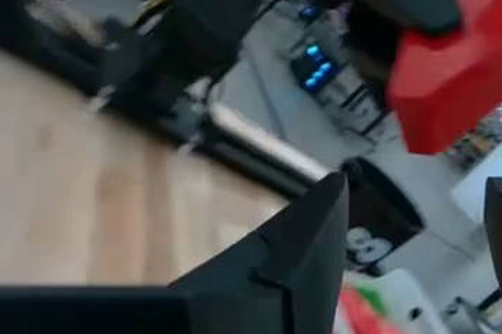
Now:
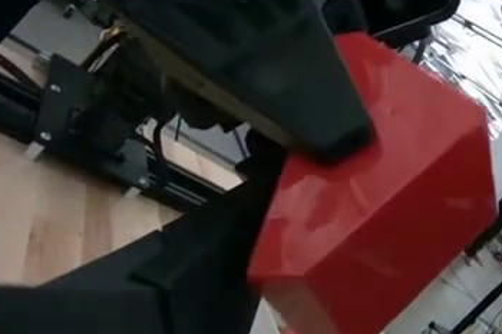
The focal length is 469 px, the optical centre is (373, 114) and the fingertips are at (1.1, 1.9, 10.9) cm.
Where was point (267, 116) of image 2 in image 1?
[391, 2]
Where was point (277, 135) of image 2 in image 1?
[397, 16]
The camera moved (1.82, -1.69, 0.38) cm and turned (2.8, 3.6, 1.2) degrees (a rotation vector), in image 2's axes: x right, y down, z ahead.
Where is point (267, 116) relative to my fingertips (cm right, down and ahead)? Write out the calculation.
Same point in image 1: (391, 2)
Lens distortion: small
Corrected for the turn = (391, 2) rotated by (-2.8, -3.6, -1.2) degrees = (359, 26)
Parallax in x = 359 − 267 = 92 px
Pixels from centre = 359 − 373 = -14 px
Depth = (focal length × move right − pixels from centre × move ahead) ÷ parallax = (469 × 1.82 − (-14) × 0.38) ÷ 92 = (853.58 − (-5.32)) ÷ 92 = 858.9 ÷ 92 = 9.3 cm
Right of the camera = (x − centre x) × depth ÷ focal length = (267 − 373) × 9.3 ÷ 469 = -2.1 cm
Down from the camera = (y − centre y) × depth ÷ focal length = (116 − 114) × 9.3 ÷ 469 = 0.0 cm
From the fingertips = (right, down, depth) − fingertips = (-2.1, 0.0, 9.3) − (1.1, 1.9, 10.9) = (-3.2, -1.9, -1.6) cm
If I closed now, would that point be between the fingertips? no
